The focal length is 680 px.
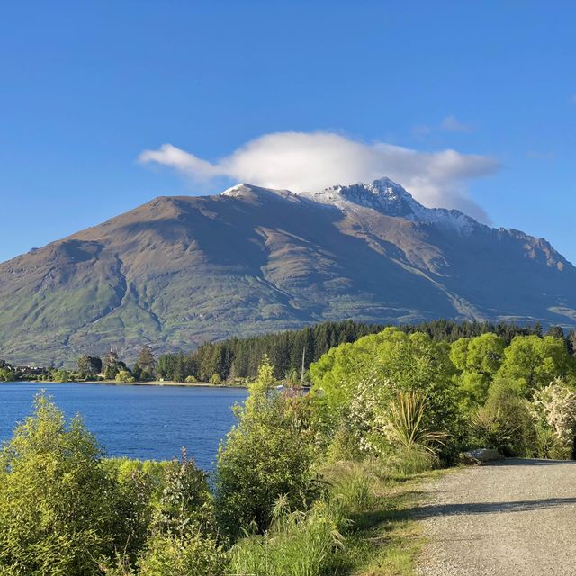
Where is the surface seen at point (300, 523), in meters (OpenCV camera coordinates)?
(0.23, 4.51, 12.98)

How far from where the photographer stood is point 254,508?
610 inches

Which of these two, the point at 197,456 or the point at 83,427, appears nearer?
the point at 83,427

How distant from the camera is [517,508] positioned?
14.9m

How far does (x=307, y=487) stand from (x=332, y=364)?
59.7 m

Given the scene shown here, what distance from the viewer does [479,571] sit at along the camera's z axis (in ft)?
34.3

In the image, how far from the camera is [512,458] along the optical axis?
25234mm

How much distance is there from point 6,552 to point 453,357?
57.9 m

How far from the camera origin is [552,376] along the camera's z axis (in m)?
56.5

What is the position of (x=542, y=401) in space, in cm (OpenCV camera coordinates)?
(1193, 534, 3175)

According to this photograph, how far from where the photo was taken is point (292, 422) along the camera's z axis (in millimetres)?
18094

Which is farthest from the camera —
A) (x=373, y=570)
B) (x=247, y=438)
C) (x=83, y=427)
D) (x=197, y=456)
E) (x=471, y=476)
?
(x=197, y=456)

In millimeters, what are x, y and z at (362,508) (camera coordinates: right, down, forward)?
(1684, 4991, 15352)

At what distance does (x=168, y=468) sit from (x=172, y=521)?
198cm

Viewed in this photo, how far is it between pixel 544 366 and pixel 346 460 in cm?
4030

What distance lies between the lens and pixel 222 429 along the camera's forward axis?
73.8m

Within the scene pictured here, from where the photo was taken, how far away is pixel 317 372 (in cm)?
7475

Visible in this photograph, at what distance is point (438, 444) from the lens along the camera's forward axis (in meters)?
22.2

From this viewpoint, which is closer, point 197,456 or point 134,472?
point 134,472

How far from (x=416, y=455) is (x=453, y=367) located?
3304 cm

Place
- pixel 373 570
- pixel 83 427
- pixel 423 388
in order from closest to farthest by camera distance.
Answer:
pixel 373 570, pixel 83 427, pixel 423 388

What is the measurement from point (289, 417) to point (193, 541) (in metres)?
7.99

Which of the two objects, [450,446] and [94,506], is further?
[450,446]
